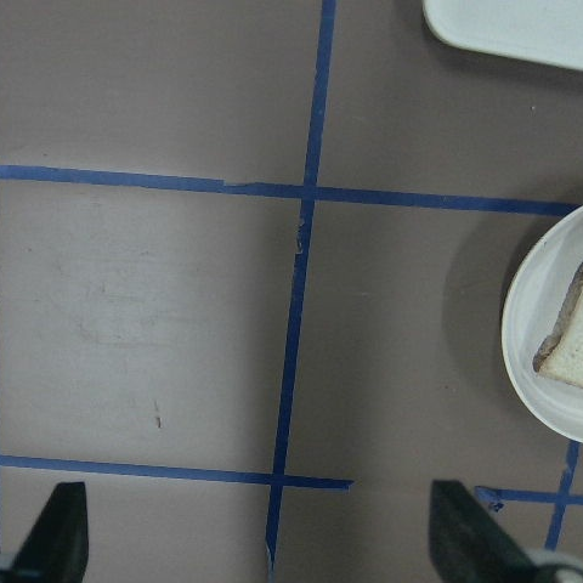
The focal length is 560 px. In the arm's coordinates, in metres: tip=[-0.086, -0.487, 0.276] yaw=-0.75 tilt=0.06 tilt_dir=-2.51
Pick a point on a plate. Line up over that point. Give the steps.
Plate: pixel (564, 406)
Going straight down, the gripper lands at: (232, 303)
Error right in the image: about 0.258 m
Error up in the image: about -0.086 m
Image right, in the arm's axes = (cos(yaw), sin(yaw)) = (cos(-0.75), sin(-0.75)) = (0.732, -0.682)
Image up, in the arm's axes = (-sin(yaw), cos(yaw)) = (0.682, 0.732)
Move = error right * image right + error up * image up = 0.258 * (0.732, -0.682) + (-0.086) * (0.682, 0.732) = (0.130, -0.239) m
Target = tip + move = (-0.086, -0.487) + (0.130, -0.239) = (0.044, -0.726) m
Length of the move = sqrt(0.130^2 + (-0.239)^2) = 0.272 m
Lined up before the move (within 0.02 m)? 0.272 >= 0.02, so no
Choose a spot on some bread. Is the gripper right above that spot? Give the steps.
Bread: pixel (564, 358)
Going straight down, the gripper lands at: (232, 303)
Error right in the image: about 0.247 m
Error up in the image: about -0.043 m
Image right, in the arm's axes = (cos(yaw), sin(yaw)) = (cos(-0.75), sin(-0.75)) = (0.732, -0.682)
Image up, in the arm's axes = (-sin(yaw), cos(yaw)) = (0.682, 0.732)
Move = error right * image right + error up * image up = 0.247 * (0.732, -0.682) + (-0.043) * (0.682, 0.732) = (0.151, -0.200) m
Target = tip + move = (-0.086, -0.487) + (0.151, -0.200) = (0.065, -0.687) m
Length of the move = sqrt(0.151^2 + (-0.200)^2) = 0.251 m
Lined up (within 0.02 m)? 0.251 >= 0.02, so no
